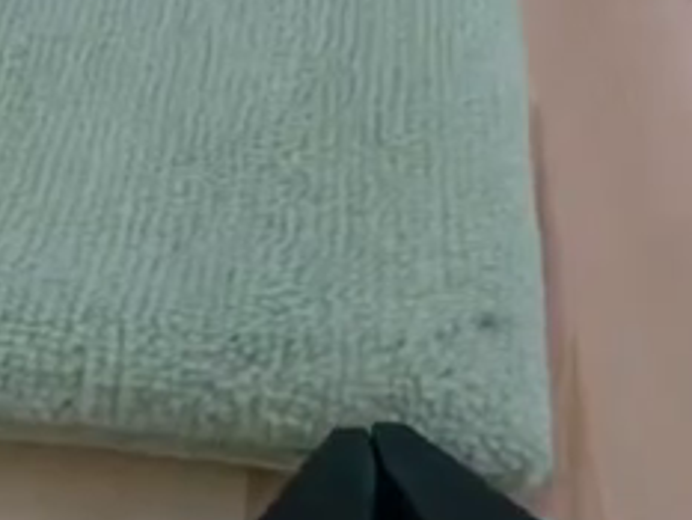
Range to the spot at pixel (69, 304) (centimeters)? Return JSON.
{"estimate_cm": 12.1}
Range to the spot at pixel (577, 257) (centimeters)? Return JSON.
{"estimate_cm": 15.3}
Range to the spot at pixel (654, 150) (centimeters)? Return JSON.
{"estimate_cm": 16.9}
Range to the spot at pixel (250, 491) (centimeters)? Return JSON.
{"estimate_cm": 12.4}
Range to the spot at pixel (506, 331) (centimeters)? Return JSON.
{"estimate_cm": 12.6}
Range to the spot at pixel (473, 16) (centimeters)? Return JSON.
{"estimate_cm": 16.4}
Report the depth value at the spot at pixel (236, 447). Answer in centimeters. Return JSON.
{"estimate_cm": 11.6}
